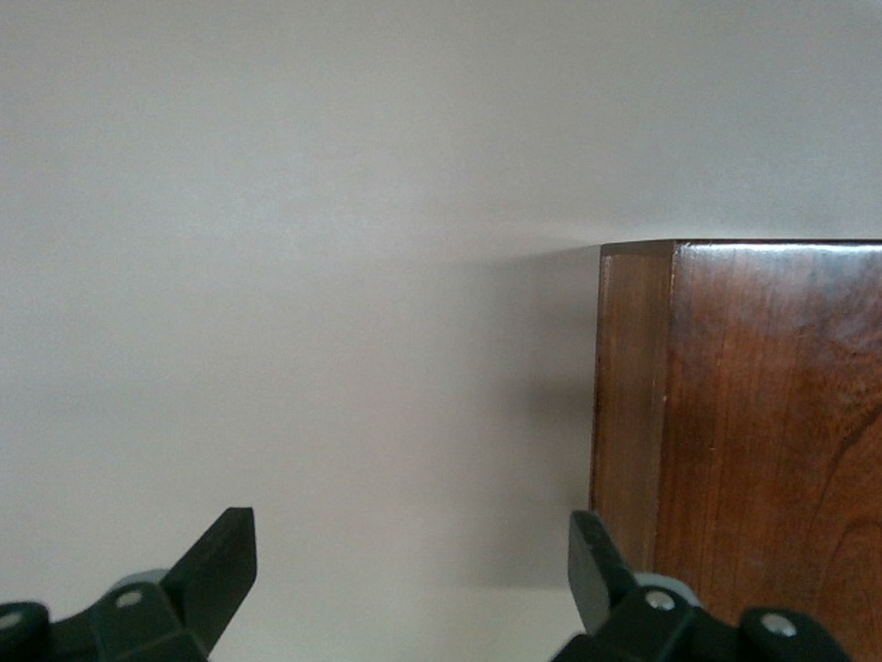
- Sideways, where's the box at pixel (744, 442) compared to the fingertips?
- Roughly 230 millimetres right.
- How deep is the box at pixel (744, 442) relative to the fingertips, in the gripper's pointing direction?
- 223 millimetres ahead.
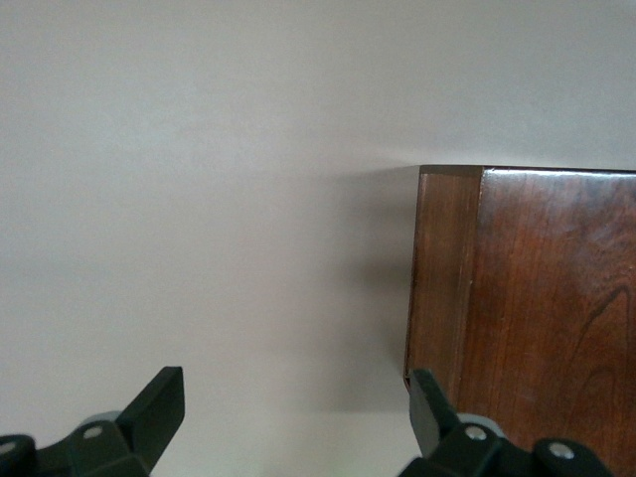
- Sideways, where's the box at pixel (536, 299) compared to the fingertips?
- Roughly 227 millimetres right.
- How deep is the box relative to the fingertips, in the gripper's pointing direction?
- 222 millimetres ahead.
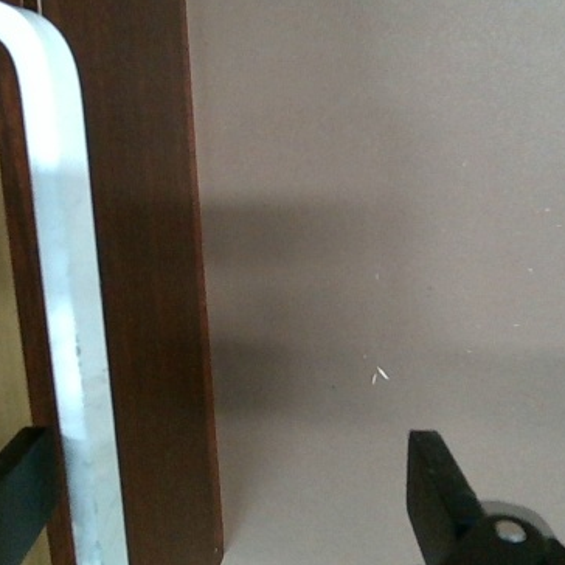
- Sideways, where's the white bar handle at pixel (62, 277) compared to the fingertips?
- Roughly 34 millimetres left.
